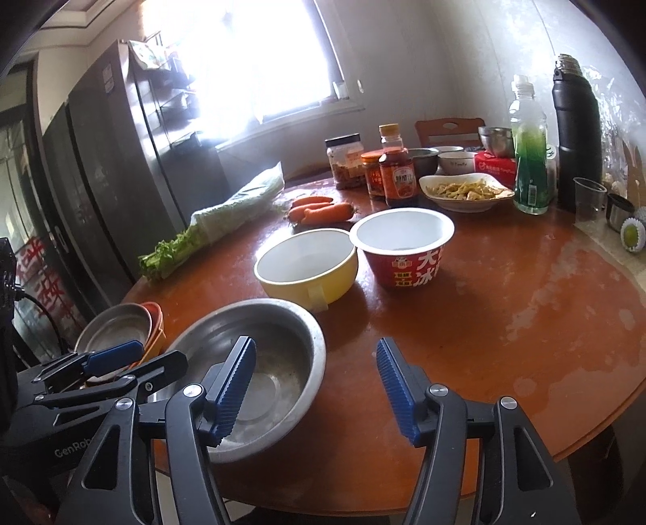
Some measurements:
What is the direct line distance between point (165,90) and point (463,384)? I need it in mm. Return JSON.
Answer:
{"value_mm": 1465}
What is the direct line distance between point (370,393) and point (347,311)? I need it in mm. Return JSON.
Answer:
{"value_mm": 93}
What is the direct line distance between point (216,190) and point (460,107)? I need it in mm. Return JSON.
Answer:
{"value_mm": 1546}
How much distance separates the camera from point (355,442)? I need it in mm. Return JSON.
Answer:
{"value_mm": 135}
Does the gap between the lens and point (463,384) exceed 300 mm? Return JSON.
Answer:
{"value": false}
